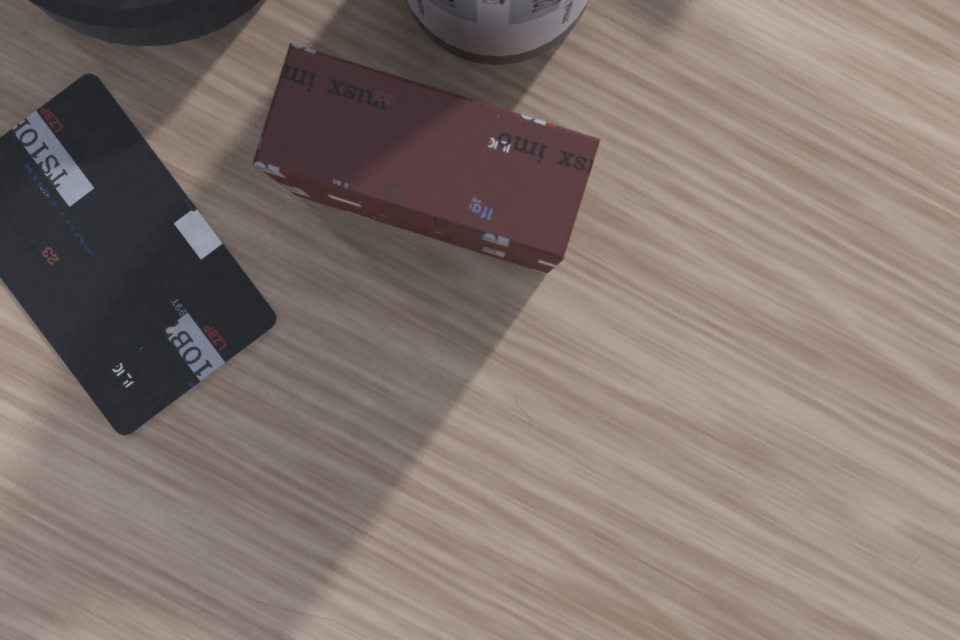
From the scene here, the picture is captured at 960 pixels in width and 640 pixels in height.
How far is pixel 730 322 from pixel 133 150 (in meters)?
0.169

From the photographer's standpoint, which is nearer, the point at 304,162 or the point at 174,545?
the point at 304,162

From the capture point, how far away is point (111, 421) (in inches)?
17.63

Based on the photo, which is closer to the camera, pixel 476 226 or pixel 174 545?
pixel 476 226

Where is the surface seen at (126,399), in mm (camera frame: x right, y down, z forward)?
(-96, 22, 448)

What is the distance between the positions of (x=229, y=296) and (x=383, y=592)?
3.58 inches

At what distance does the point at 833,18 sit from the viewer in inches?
17.69

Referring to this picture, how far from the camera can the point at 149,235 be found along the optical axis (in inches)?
17.64

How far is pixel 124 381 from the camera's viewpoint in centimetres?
44.8

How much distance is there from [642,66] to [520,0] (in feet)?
0.305

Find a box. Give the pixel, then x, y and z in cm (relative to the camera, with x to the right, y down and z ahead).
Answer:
(425, 159), at (-1.2, -3.5, 36.2)

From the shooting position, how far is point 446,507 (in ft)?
1.471

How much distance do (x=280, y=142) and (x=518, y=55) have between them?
9.8 centimetres

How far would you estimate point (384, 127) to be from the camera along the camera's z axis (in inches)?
14.25

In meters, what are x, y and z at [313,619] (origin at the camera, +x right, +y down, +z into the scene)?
(-0.045, 0.082, 0.448)

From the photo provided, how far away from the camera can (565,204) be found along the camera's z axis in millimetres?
362

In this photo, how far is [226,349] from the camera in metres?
0.448

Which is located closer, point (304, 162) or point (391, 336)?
point (304, 162)
